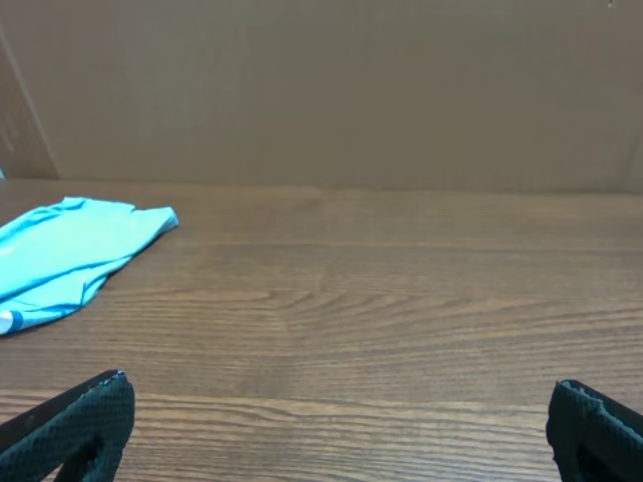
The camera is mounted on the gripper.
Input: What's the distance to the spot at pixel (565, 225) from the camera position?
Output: 0.511 m
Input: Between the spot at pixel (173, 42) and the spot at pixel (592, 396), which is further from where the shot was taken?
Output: the spot at pixel (173, 42)
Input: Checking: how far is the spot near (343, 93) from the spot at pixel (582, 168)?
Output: 0.344 m
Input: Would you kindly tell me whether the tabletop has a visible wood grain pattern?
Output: Yes, the tabletop has a visible wood grain pattern.
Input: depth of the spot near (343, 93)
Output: 0.544 m
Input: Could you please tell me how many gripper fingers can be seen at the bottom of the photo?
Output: Two gripper fingers.
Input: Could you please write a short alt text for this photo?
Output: A light blue piece of fabric lies on the left of a brown wooden surface, seen between two dark gripper fingers.
